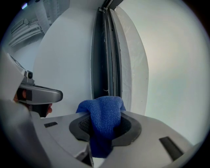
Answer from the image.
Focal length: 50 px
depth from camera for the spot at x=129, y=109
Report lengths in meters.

I'd estimate 0.153 m.

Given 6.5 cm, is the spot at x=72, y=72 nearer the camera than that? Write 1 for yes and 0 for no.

0

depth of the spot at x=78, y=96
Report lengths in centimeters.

16.7 cm.

